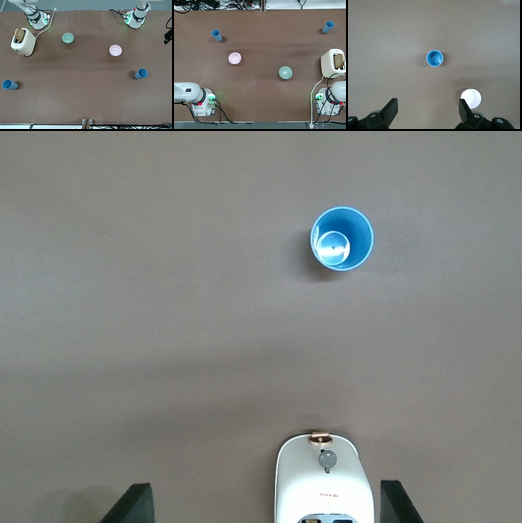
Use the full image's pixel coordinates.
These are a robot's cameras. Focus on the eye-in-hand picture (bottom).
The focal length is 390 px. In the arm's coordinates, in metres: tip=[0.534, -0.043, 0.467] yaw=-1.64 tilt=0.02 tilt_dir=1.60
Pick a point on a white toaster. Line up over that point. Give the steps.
White toaster: at (325, 506)
Spot straight below the gripper: (288, 350)
Error right in the image ~ 0.048 m
Error up in the image ~ -0.192 m
Image right, in the arm's axes = (cos(yaw), sin(yaw)) = (cos(-1.64), sin(-1.64)) = (-0.069, -0.998)
Image up, in the arm's axes = (-sin(yaw), cos(yaw)) = (0.998, -0.069)
Move = error right * image right + error up * image up = 0.048 * (-0.069, -0.998) + (-0.192) * (0.998, -0.069) = (-0.195, -0.035) m
Target = tip + move = (0.534, -0.043) + (-0.195, -0.035) = (0.339, -0.078) m
Distance to move = sqrt((-0.195)**2 + (-0.035)**2) = 0.198 m
Lined up before moving (within 0.02 m)? 0.198 >= 0.02, so no
